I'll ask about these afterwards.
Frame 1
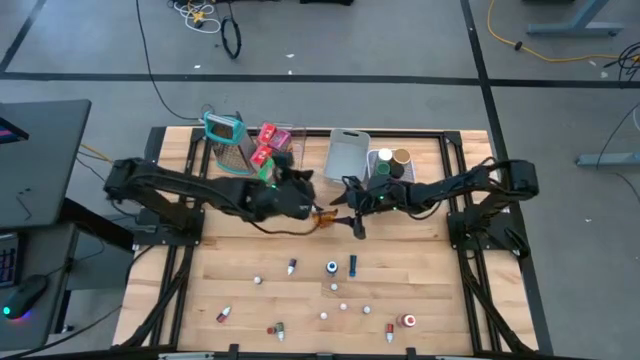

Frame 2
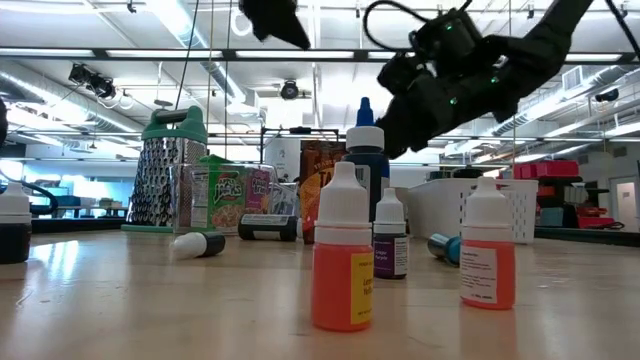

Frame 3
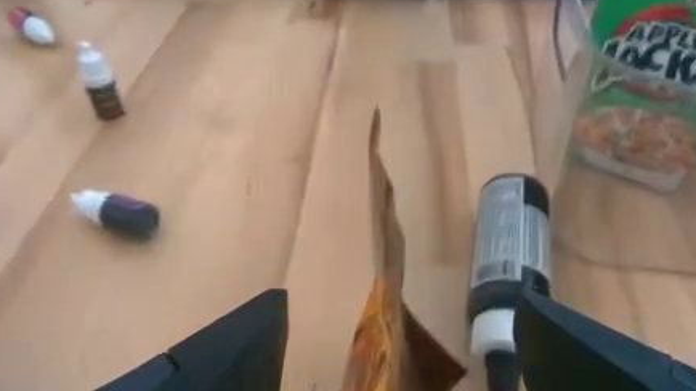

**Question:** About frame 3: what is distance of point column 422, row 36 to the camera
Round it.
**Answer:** 42 cm

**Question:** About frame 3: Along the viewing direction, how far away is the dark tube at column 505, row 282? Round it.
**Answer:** 20 cm

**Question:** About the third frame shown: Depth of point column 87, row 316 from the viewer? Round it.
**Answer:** 23 cm

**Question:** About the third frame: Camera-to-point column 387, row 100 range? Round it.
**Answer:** 36 cm

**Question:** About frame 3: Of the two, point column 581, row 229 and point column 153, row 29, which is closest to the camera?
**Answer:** point column 581, row 229

